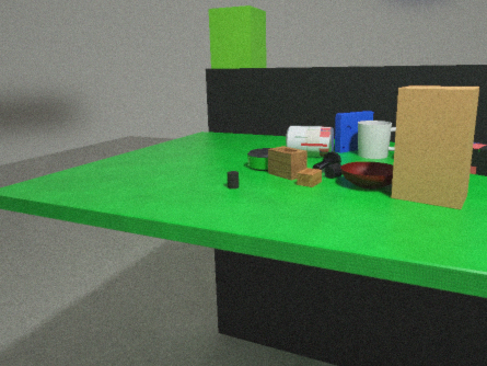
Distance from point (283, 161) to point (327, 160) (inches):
4.0 inches
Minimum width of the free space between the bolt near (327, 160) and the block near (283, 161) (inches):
0.5 inches
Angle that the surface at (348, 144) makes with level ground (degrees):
89°
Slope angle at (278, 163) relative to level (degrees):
90°
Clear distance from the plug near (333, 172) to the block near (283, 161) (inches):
1.4 inches
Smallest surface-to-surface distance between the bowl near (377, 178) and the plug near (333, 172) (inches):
0.7 inches
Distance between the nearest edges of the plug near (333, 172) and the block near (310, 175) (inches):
1.2 inches
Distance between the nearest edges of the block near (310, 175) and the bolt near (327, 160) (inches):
1.0 inches
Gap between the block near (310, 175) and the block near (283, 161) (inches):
0.7 inches
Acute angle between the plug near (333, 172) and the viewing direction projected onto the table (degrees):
52°
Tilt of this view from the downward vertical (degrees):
73°
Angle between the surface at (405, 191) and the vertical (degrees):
0°
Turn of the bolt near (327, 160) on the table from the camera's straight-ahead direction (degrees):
39°
